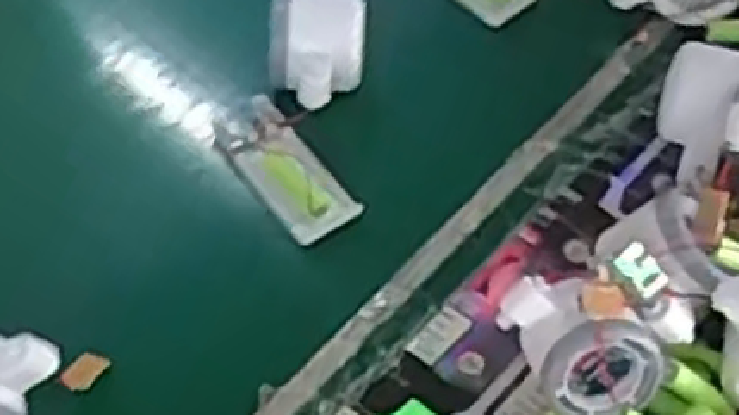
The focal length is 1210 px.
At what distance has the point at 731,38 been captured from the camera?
75.1 cm

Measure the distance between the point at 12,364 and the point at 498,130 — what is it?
1.297ft

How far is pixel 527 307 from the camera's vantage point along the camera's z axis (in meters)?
0.573

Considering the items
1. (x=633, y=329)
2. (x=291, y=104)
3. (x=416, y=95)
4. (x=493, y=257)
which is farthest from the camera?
(x=416, y=95)

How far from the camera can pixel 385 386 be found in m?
0.615

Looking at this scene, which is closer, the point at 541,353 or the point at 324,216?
the point at 541,353

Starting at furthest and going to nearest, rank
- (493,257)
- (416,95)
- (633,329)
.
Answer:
(416,95), (493,257), (633,329)

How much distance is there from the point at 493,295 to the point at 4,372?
0.249 metres

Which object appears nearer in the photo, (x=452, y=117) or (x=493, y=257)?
(x=493, y=257)

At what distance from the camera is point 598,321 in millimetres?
562

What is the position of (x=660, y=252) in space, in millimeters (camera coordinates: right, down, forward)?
(142, 22, 591)

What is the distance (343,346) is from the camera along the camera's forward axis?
24.98 inches

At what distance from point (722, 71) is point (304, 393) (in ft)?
0.959

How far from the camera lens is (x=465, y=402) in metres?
0.613

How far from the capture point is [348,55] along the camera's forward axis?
2.362 feet

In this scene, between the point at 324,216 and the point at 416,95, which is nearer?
the point at 324,216

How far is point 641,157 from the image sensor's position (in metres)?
0.701

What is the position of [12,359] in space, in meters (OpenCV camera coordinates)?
(-0.169, 0.072, 0.576)

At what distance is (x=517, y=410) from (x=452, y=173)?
0.290m

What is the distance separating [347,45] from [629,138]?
0.174 metres

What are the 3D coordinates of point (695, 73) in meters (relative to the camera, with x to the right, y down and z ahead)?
(0.185, -0.076, 0.689)

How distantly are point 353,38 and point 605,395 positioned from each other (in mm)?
268

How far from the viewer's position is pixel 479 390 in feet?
2.028
